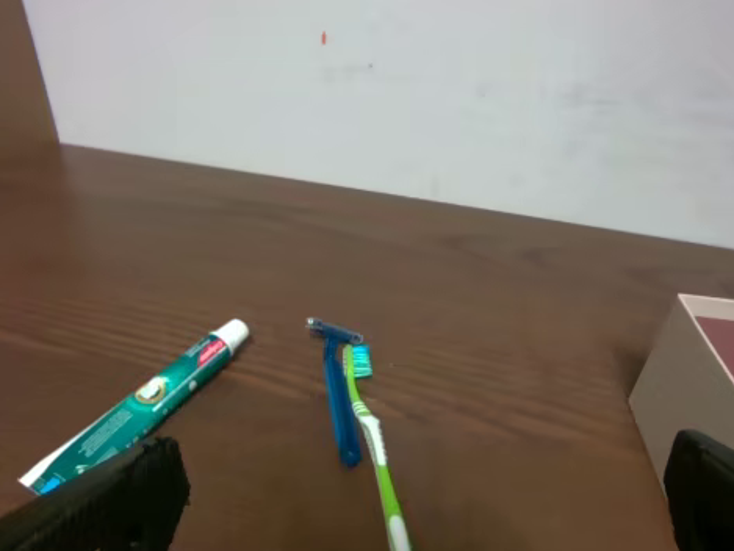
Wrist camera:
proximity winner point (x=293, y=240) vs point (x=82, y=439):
point (x=82, y=439)
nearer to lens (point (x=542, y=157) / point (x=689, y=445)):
point (x=689, y=445)
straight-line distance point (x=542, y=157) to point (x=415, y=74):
16.7 cm
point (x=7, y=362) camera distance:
35.4 cm
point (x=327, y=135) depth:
60.6 cm
